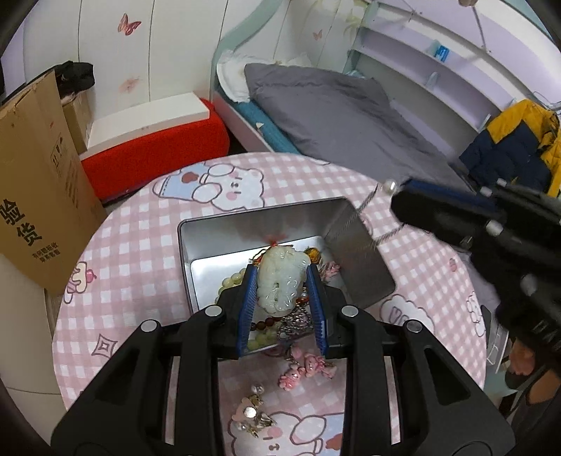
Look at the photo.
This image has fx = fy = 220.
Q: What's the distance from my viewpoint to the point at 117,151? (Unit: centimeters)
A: 70 cm
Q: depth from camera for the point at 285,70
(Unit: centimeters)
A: 97 cm
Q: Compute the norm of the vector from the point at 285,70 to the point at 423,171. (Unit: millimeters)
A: 853 mm
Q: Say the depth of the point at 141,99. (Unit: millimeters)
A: 876 mm
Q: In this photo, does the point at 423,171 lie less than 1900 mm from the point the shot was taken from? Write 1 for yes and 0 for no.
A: 1
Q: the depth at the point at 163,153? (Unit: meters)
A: 0.88 m
